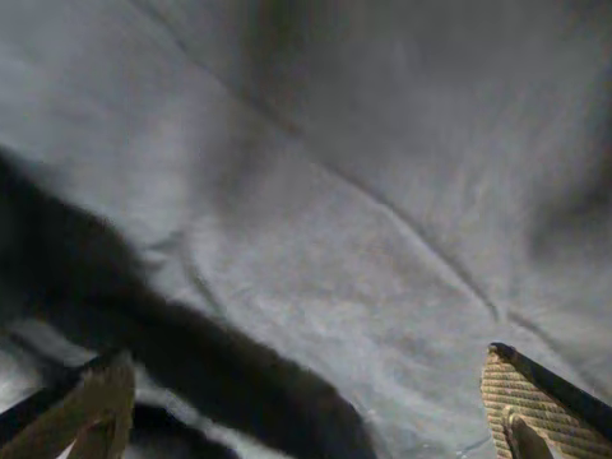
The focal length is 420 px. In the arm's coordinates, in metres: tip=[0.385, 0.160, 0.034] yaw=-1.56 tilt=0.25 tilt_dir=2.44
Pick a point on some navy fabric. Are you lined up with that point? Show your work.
Navy fabric: at (384, 191)
Going straight down, the gripper lands at: (328, 253)
Gap right in the image ≈ 0.014 m
Gap up in the image ≈ 0.025 m
Image right, in the arm's axes = (cos(yaw), sin(yaw)) = (cos(-1.56), sin(-1.56)) = (0.011, -1.000)
Image up, in the arm's axes = (-sin(yaw), cos(yaw)) = (1.000, 0.011)
Move = gap right × image right + gap up × image up = 0.014 × (0.011, -1.000) + 0.025 × (1.000, 0.011) = (0.025, -0.014) m
Target = tip + move = (0.385, 0.160) + (0.025, -0.014) = (0.410, 0.146) m
Length of the move = √(0.025² + (-0.014)²) = 0.029 m
Lined up (within 0.02 m)? 0.029 ≥ 0.02, so no
